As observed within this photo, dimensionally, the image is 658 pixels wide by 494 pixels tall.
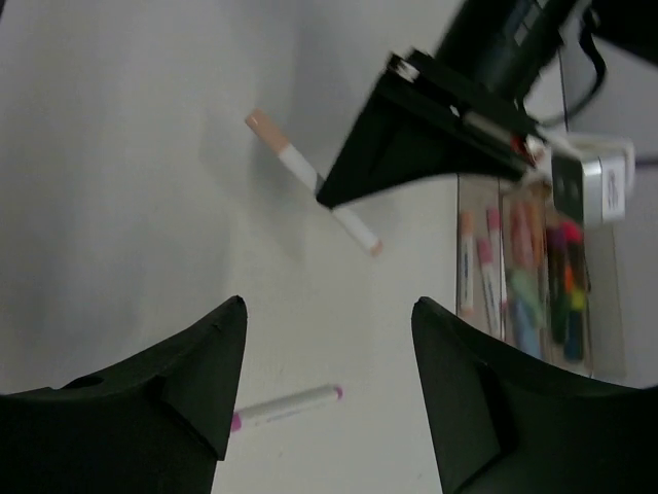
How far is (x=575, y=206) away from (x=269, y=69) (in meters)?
0.29

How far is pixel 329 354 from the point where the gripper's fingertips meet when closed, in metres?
0.22

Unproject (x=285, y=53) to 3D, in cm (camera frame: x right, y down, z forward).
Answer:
(-5.1, -19.7, 39.9)

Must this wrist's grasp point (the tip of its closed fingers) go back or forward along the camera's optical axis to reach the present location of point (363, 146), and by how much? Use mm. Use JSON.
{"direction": "forward", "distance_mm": 102}

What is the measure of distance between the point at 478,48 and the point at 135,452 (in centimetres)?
23.1

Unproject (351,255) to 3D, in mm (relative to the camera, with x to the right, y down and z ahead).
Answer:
(14, 4, 391)

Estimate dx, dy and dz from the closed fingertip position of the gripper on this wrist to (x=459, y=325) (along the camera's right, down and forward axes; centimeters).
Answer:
(3.8, 0.0, -3.3)

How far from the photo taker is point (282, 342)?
13.32 inches

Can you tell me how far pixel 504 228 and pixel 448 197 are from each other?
0.10 metres

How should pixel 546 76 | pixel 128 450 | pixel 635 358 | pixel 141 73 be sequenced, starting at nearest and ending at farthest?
pixel 128 450, pixel 141 73, pixel 635 358, pixel 546 76

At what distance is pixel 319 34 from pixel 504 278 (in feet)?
1.16

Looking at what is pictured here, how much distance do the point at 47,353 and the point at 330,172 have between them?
0.22m

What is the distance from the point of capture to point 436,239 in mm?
454

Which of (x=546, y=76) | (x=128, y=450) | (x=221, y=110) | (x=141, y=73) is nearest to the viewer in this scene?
(x=128, y=450)

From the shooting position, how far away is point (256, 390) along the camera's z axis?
320 millimetres

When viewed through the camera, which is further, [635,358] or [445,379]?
[635,358]

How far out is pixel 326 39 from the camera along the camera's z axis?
42.9cm

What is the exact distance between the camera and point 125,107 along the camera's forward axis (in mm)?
311

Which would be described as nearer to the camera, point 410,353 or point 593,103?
point 410,353

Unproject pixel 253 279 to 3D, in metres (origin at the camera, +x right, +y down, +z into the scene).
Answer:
(-0.069, 0.023, 0.336)

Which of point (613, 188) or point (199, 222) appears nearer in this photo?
point (613, 188)

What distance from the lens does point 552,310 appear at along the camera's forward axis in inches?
20.75

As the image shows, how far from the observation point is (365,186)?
25.9cm

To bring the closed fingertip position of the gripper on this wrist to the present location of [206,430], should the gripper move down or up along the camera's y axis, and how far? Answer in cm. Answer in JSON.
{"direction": "down", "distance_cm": 2.4}

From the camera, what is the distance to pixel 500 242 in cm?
50.7

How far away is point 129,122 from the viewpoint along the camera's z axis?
31.0 cm

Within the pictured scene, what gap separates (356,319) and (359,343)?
0.072ft
